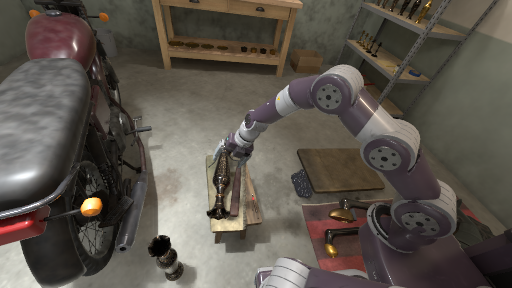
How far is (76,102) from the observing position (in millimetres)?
711

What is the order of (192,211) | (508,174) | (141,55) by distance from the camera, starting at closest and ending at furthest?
(192,211)
(508,174)
(141,55)

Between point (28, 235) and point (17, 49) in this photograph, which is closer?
point (28, 235)

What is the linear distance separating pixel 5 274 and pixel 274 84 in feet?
8.58

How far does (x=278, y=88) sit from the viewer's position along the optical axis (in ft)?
8.39

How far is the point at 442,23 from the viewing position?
1943mm

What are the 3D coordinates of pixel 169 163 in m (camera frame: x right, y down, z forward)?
(-0.659, 0.148, 1.511)

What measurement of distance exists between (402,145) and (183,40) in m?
2.90

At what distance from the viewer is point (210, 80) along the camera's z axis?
8.095 ft

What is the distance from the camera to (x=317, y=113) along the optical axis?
2.27 metres

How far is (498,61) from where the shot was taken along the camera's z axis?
1554mm

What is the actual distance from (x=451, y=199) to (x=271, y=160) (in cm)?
130.0

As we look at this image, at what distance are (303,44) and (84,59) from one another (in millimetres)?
2856

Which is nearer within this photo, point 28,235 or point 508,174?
point 28,235

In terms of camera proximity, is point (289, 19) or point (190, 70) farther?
point (190, 70)

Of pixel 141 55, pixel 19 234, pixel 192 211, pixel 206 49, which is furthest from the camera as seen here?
pixel 141 55

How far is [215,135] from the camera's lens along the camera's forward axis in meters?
1.79

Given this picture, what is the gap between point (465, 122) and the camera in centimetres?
176.1

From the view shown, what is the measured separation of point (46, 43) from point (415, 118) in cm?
302.0

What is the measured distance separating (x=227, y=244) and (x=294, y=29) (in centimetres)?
294.3

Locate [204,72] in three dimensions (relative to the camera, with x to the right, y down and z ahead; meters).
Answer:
(-0.672, -0.933, 2.591)

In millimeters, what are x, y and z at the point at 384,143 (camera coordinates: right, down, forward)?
(245, -1, 378)

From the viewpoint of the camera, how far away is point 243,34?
9.379 feet
